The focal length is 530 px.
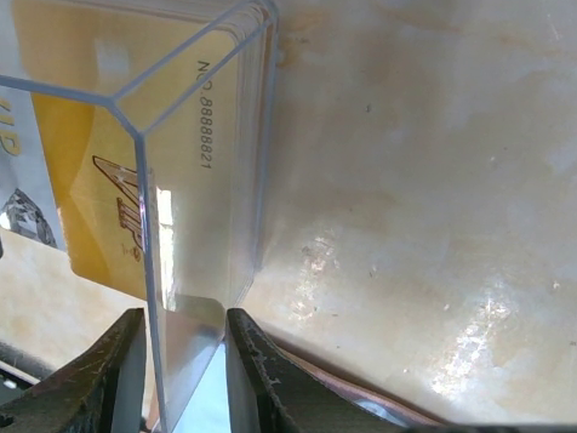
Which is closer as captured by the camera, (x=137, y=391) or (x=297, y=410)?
(x=297, y=410)

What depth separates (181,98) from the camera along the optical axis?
0.107 metres

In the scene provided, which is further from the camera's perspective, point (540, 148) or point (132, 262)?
point (132, 262)

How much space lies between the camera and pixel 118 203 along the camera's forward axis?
0.135 metres

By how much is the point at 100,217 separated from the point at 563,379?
13.5 centimetres

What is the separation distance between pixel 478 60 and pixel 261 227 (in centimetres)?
7.2

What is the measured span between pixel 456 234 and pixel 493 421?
0.237 feet

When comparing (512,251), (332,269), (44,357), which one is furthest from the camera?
(44,357)

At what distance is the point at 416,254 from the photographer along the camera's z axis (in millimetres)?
146

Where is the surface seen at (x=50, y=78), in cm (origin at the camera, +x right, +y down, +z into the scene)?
(-5.7, -3.3, 11.9)

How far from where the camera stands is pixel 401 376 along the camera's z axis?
6.92 inches

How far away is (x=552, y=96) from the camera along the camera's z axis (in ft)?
0.374

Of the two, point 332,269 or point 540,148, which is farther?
point 332,269

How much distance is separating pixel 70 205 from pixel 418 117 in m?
0.094

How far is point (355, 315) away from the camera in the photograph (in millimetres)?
167

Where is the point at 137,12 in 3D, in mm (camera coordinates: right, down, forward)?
(-30, -41, 104)

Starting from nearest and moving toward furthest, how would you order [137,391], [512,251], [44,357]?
[137,391] < [512,251] < [44,357]

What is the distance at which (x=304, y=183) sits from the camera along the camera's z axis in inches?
5.70

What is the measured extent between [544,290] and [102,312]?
0.164m

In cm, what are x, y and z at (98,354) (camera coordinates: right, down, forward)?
(-3.8, 2.7, 9.8)

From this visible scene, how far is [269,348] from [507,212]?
0.064 metres

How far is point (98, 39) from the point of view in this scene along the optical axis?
109mm

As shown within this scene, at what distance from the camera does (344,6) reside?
0.116 metres
